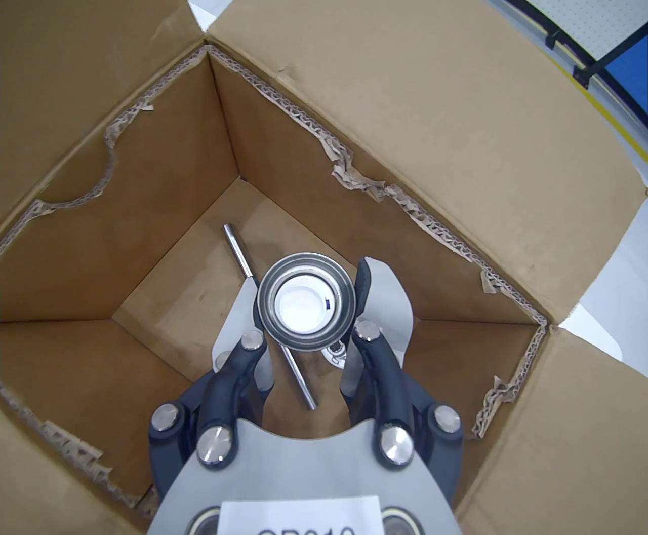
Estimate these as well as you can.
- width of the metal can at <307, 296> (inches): 1.7
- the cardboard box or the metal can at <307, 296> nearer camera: metal can
